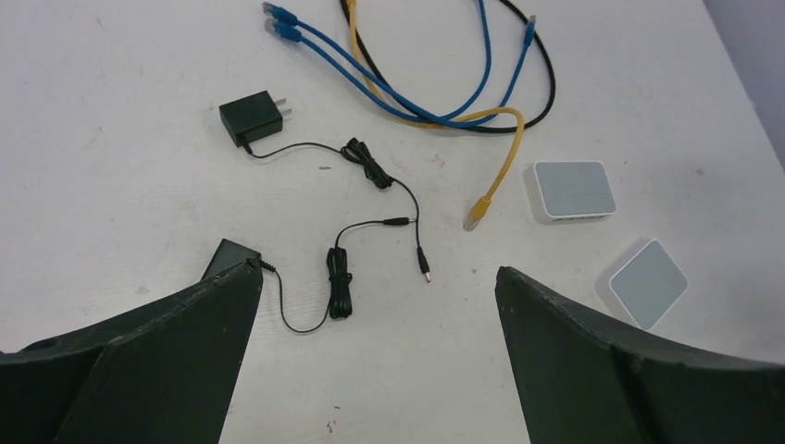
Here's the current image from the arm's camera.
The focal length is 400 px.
Question: Between the claim that the black wall adapter at x=252, y=117 is further left than the small barrel plug at x=425, y=268 and the claim that the small barrel plug at x=425, y=268 is further left than the black wall adapter at x=252, y=117, which is correct, the first claim or the second claim?
[a] the second claim [b] the first claim
Answer: [b]

Question: To slide the black wall adapter at x=252, y=117 toward the centre of the photo, which side of it should you push on, left or right?
[a] right [b] left
Answer: [b]

Question: A curtain is raised over the photo from its bottom edge. Which of the small barrel plug at x=425, y=268 or the black wall adapter at x=252, y=117 gets covered first?
[a] the black wall adapter [b] the small barrel plug
Answer: [b]

